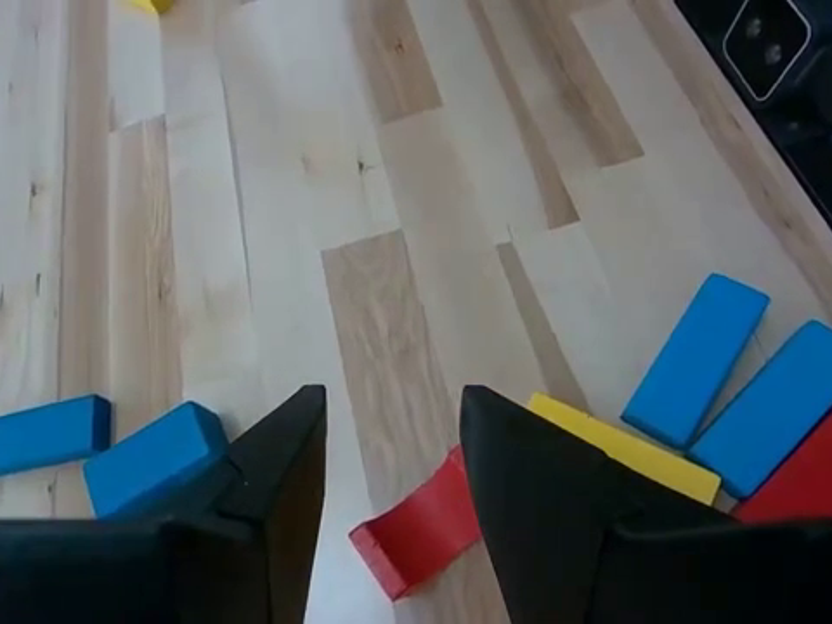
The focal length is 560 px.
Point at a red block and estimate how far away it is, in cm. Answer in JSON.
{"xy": [411, 543], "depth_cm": 22.7}
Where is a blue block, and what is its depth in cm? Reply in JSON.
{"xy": [803, 380], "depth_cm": 21.4}
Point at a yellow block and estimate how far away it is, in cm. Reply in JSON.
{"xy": [638, 453], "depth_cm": 21.9}
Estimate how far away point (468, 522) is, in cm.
22.6
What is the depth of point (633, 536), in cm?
5.5
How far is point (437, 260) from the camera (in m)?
0.291
